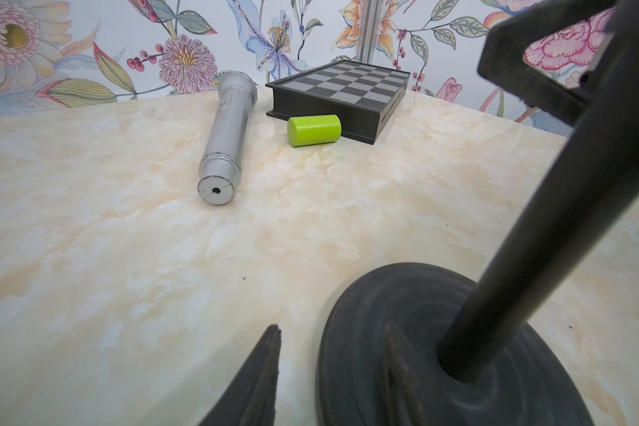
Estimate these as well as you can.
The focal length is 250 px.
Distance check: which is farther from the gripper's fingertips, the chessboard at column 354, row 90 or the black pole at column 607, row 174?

The chessboard

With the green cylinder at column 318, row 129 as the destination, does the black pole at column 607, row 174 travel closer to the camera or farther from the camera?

Farther

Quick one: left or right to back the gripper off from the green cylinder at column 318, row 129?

Right

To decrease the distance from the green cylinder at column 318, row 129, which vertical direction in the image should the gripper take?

Up

